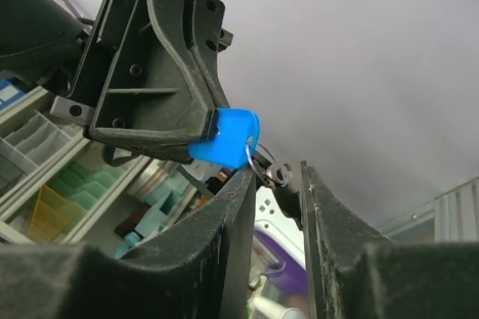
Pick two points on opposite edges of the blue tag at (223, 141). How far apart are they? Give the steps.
True span ≈ 2.1 cm
Opposite edges: (217, 164), (232, 108)
Apparent span = √((232 − 217)² + (164 − 108)²) = 58 px
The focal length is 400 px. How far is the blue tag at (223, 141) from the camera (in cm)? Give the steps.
Depth = focal length × true span / apparent span = 400 × 2.1 / 58 = 14.5 cm
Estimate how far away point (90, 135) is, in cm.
20.1
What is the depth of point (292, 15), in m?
0.57
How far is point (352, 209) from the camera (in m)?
0.77
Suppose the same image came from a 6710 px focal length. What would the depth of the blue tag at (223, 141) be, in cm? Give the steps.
Depth = focal length × true span / apparent span = 6710 × 2.1 / 58 = 242.9 cm
